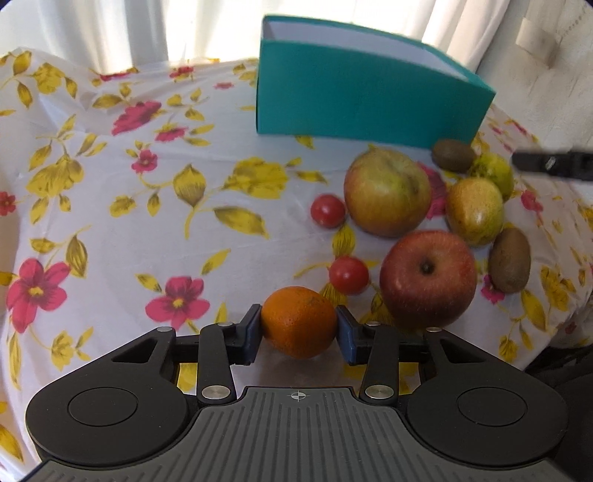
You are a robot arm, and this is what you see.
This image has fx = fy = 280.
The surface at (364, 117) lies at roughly 27.3 cm from the camera.
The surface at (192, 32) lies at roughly 35.1 cm from the camera.
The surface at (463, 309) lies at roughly 14.3 cm from the camera.
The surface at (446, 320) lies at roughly 14.4 cm from the camera.
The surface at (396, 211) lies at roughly 18.2 cm from the camera.
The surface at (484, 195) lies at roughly 19.8 cm from the camera.
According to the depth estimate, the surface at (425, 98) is 25.0 cm from the camera.
